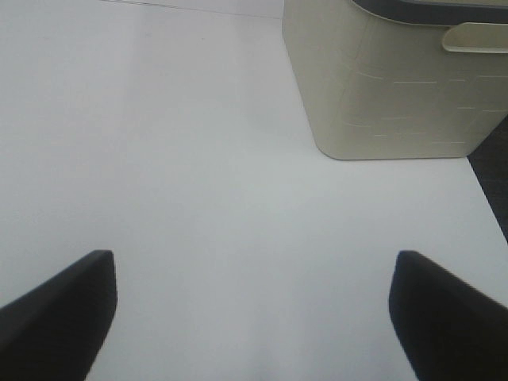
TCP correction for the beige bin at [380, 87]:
13 centimeters right, 2 centimeters up
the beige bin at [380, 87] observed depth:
38 centimeters
